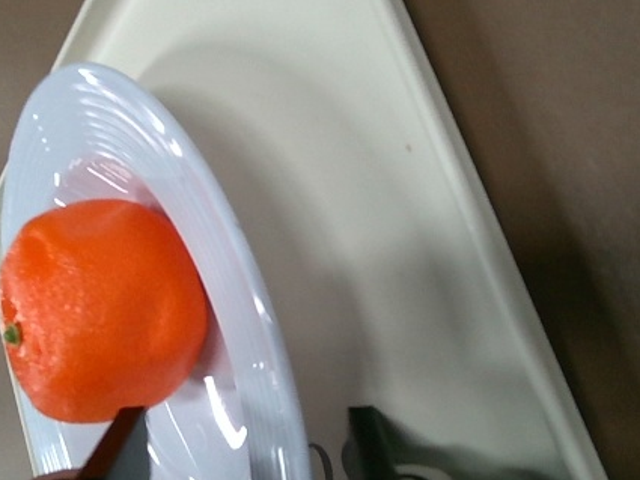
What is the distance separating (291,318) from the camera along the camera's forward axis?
17.9 cm

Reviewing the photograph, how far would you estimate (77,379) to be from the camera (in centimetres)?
17.1

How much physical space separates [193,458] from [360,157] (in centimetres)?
14.6

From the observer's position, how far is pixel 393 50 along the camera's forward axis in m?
0.134

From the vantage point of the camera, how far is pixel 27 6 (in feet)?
1.042

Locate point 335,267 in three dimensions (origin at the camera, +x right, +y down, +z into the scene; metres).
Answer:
(0.004, 0.007, 0.161)

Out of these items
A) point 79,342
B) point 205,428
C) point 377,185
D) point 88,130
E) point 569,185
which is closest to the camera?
point 569,185

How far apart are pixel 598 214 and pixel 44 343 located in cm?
15.2

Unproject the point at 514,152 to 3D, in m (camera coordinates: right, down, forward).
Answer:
(0.039, -0.018, 0.120)

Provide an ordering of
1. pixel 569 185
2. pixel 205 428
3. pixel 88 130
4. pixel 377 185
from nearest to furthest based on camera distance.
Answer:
pixel 569 185 < pixel 377 185 < pixel 88 130 < pixel 205 428

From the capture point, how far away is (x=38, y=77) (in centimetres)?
31.9

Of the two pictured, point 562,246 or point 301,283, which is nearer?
point 562,246

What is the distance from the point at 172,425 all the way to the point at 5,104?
259mm

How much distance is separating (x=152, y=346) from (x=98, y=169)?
6.8cm

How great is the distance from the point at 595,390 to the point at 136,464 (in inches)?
4.08

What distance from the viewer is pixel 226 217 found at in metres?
0.138

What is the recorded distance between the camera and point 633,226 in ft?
0.348

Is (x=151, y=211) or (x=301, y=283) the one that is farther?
(x=151, y=211)

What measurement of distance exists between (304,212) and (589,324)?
3.15 inches

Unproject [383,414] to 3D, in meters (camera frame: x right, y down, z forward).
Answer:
(0.016, 0.046, 0.156)

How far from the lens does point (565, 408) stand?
11.8cm

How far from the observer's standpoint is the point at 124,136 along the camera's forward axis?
17.3cm

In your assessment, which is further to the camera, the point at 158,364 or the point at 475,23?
the point at 158,364
